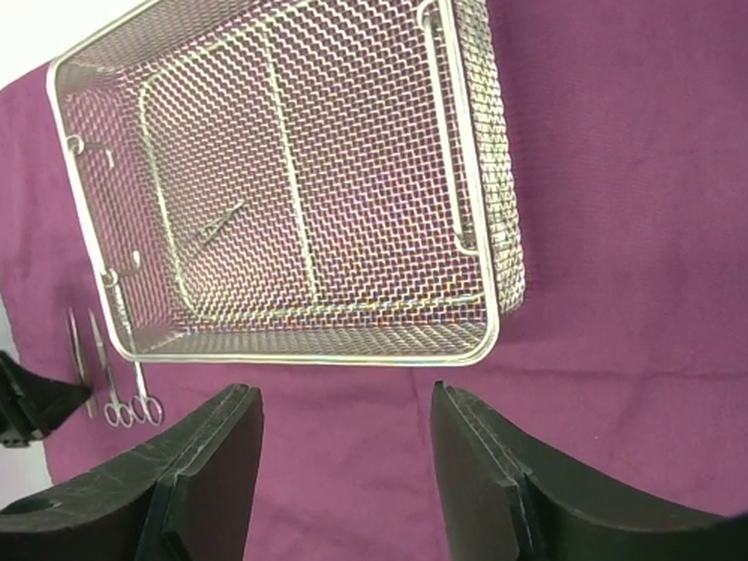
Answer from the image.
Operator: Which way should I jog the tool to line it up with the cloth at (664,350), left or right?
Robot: right
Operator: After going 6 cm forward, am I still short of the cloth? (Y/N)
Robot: Y
